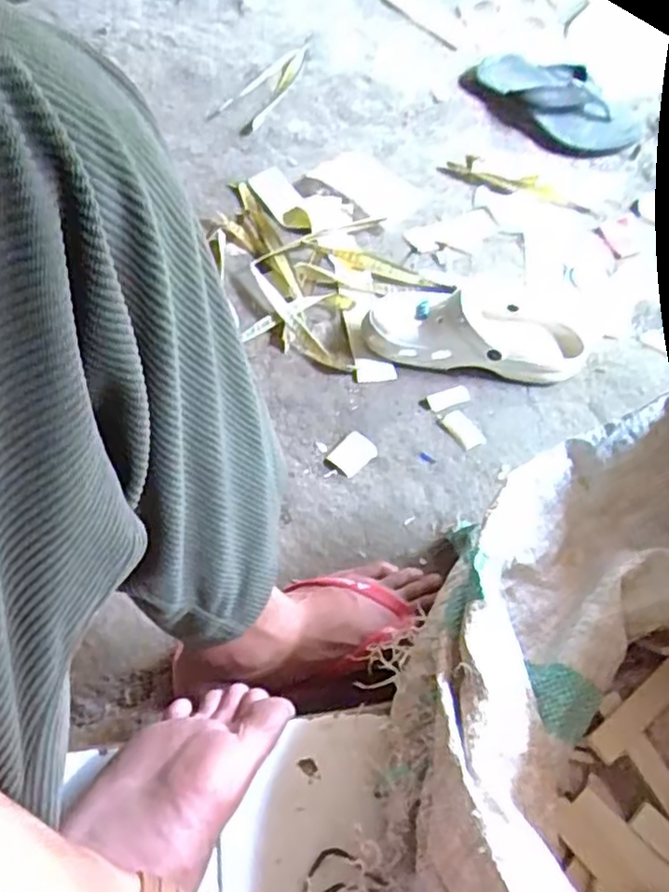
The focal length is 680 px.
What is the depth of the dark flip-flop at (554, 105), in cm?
97.7
